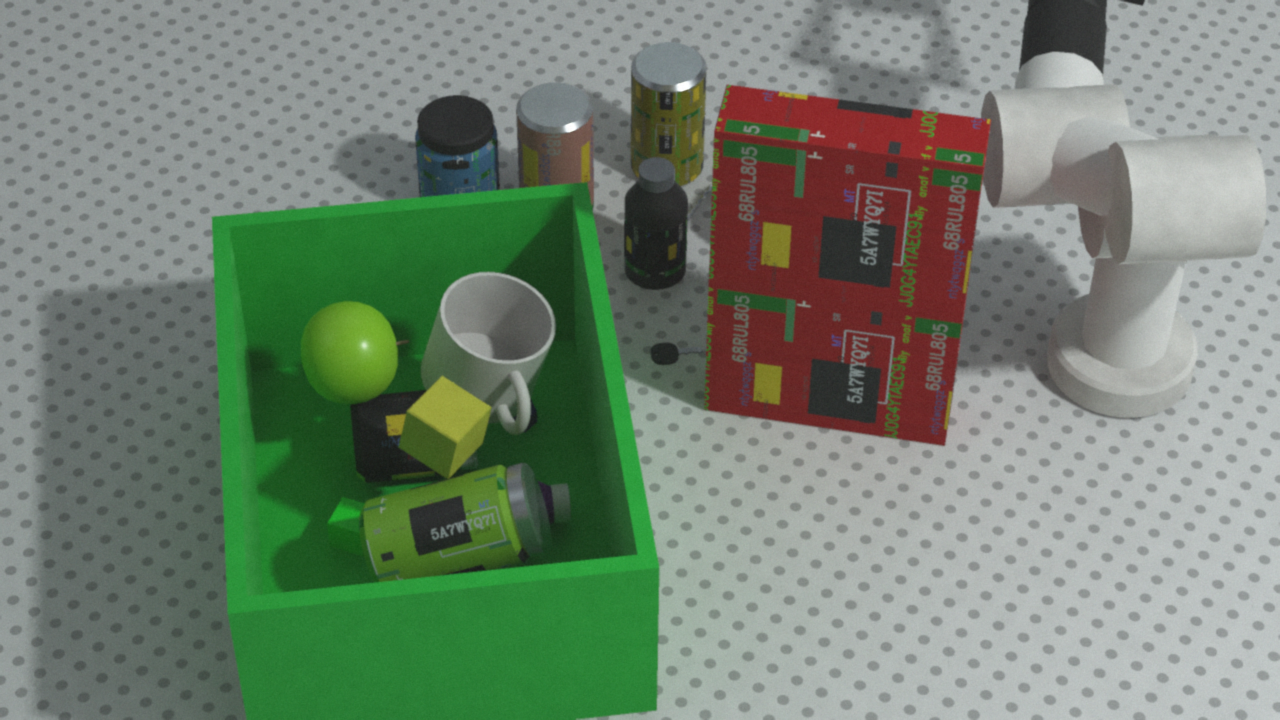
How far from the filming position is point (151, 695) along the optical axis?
6.359ft

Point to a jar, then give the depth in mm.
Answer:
[456, 147], 2222 mm

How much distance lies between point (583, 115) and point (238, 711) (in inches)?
23.70

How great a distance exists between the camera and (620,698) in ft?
6.279

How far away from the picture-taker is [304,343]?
2015mm

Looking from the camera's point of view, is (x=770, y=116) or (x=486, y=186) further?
(x=486, y=186)

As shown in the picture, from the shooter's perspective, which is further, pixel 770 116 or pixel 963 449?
pixel 963 449

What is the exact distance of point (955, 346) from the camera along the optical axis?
202.8 cm

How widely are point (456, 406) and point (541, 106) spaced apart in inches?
14.87

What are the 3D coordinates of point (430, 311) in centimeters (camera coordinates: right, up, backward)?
(-17.3, 4.0, -214.2)

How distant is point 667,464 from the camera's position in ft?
6.885

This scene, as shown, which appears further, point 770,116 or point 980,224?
point 980,224

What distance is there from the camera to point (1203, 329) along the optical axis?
7.241 ft

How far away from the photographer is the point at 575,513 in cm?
205.9

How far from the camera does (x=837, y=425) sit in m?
2.120

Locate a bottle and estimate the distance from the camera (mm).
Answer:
(655, 227), 2182 mm

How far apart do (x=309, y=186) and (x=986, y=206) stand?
0.607 metres

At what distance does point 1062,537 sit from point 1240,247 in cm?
27.8

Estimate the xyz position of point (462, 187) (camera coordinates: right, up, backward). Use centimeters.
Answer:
(-15.5, 15.0, -225.2)
